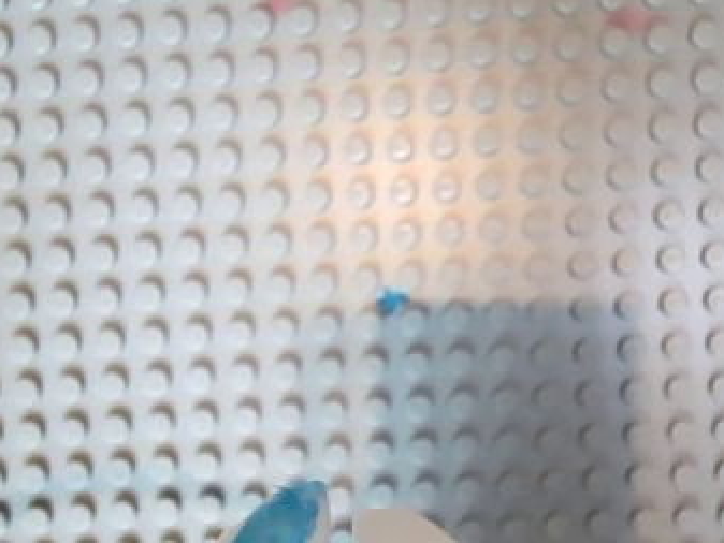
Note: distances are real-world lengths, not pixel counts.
What is the Euclidean distance between the spot at pixel (645, 93) and the spot at pixel (228, 256)?
4.8in.
does the spot at pixel (228, 256) sit further than 17in away from the lens
No.
Camera distance of the spot at pixel (181, 353)?
8.5in.
Tell me how far into the scene the spot at pixel (381, 149) sits, measured from the camera.
8.3in.
